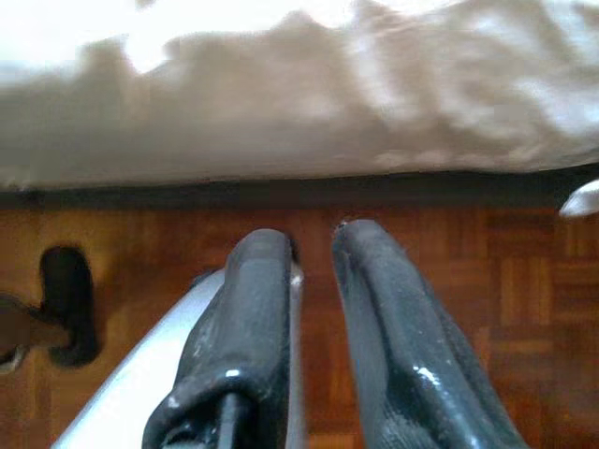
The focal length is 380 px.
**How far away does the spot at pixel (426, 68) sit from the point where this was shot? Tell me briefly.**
226 millimeters from the camera.

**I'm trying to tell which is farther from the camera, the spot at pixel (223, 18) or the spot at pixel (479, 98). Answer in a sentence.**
That's the spot at pixel (479, 98).

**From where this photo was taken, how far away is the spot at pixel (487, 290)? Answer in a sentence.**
The spot at pixel (487, 290) sits about 726 millimeters away.

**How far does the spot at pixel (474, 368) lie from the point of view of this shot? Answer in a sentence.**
Its depth is about 60 millimeters.

